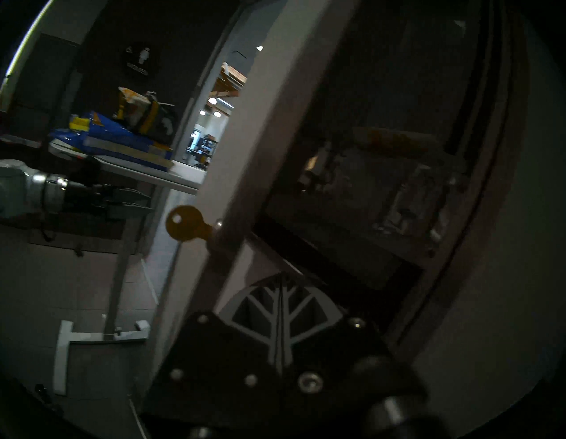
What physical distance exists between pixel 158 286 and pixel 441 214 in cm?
187.7

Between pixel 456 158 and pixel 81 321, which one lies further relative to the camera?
pixel 81 321

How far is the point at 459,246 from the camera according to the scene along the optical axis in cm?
20.1

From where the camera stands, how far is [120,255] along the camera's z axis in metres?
0.859

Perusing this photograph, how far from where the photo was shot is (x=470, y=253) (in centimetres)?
19.6

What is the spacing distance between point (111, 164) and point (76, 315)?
47.17 inches

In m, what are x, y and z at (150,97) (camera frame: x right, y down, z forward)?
(-0.356, -0.331, 0.521)

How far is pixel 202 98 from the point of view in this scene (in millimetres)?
1718

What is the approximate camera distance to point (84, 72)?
108.7 cm

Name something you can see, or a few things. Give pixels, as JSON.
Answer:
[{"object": "brass key", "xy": [183, 225]}]

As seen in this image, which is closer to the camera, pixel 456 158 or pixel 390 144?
pixel 456 158

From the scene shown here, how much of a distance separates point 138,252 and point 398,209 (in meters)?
2.267

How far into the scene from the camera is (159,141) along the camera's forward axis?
59.3 centimetres

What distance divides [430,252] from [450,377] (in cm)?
14.3

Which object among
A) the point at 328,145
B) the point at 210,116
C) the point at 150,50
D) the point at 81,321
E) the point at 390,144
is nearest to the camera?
the point at 390,144

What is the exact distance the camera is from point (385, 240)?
0.230 meters

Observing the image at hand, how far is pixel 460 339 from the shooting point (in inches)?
7.42

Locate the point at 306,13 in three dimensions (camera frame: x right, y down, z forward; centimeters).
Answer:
(5.2, -43.5, 38.5)
